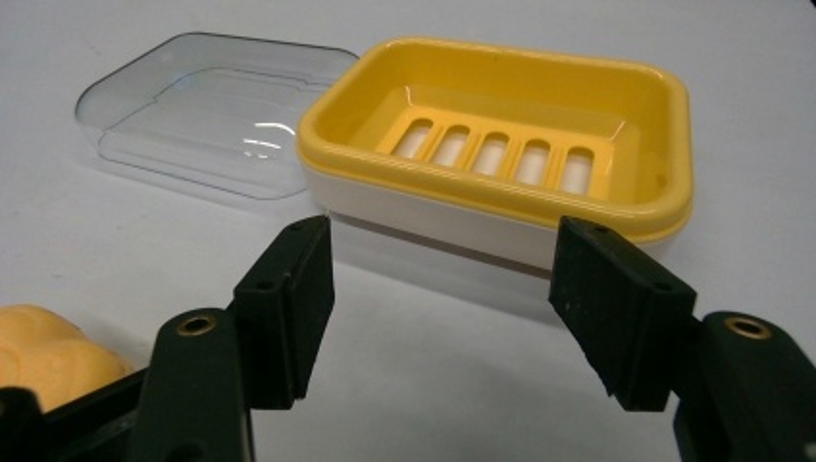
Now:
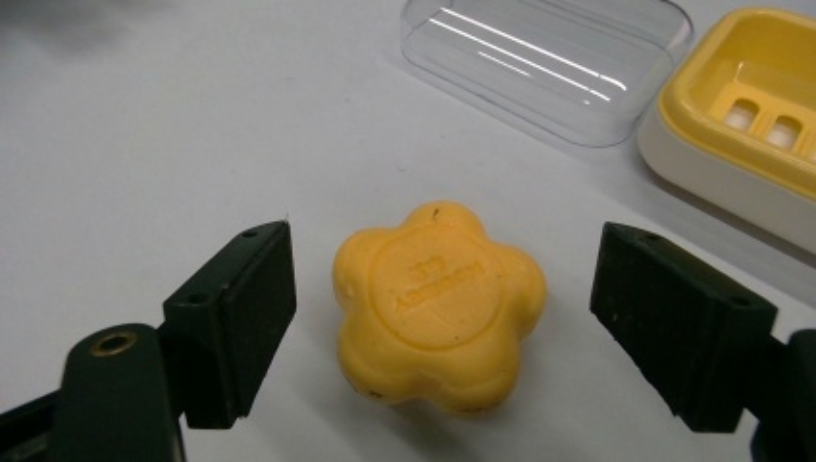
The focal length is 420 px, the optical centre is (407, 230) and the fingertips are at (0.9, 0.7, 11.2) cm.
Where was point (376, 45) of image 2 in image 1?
[61, 152]
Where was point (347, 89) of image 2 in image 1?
[14, 204]
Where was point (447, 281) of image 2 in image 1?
out of view
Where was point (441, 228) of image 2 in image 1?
out of view
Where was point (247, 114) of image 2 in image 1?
out of view
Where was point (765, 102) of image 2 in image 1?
[437, 118]
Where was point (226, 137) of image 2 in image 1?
out of view
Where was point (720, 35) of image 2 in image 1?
[350, 75]
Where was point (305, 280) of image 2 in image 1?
out of view
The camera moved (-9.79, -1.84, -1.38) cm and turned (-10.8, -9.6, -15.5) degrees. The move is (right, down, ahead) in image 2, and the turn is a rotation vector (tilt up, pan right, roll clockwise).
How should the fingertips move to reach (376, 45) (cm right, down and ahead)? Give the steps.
In image 1: (61, 152)
Lens distortion: small
With the camera's turn undone = (61, 152) rotated by (10.8, 9.6, 15.5) degrees = (187, 1)
Shift in x = 187 − 376 = -189 px
Pixels from centre = 187 − 407 = -220 px
Depth = (focal length × move right − pixels from centre × move ahead) / shift = (420 × (-9.79) − (-220) × (-1.38)) / (-189) = (-4111.8 − 303.6) / (-189) = -4415.4 / (-189) = 23.4 cm
Right of the camera = (x − centre x) × depth / focal length = (376 − 407) × 23.4 / 420 = -1.7 cm
Down from the camera = (y − centre y) × depth / focal length = (45 − 230) × 23.4 / 420 = -10.3 cm
From the fingertips = (right, down, depth) − fingertips = (-1.7, -10.3, 23.4) − (0.9, 0.7, 11.2) = (-2.6, -11.0, 12.2) cm
Between the fingers? no
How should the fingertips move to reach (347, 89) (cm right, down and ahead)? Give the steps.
In image 1: (14, 204)
Lens distortion: small
With the camera's turn undone = (14, 204) rotated by (10.8, 9.6, 15.5) degrees = (142, 43)
Shift in x = 142 − 347 = -205 px
Pixels from centre = 142 − 407 = -265 px
Depth = (focal length × move right − pixels from centre × move ahead) / shift = (420 × (-9.79) − (-265) × (-1.38)) / (-205) = (-4111.8 − 365.7) / (-205) = -4477.5 / (-205) = 21.8 cm
Right of the camera = (x − centre x) × depth / focal length = (347 − 407) × 21.8 / 420 = -3.1 cm
Down from the camera = (y − centre y) × depth / focal length = (89 − 230) × 21.8 / 420 = -7.3 cm
From the fingertips = (right, down, depth) − fingertips = (-3.1, -7.3, 21.8) − (0.9, 0.7, 11.2) = (-4.0, -8.0, 10.6) cm
Between the fingers? no
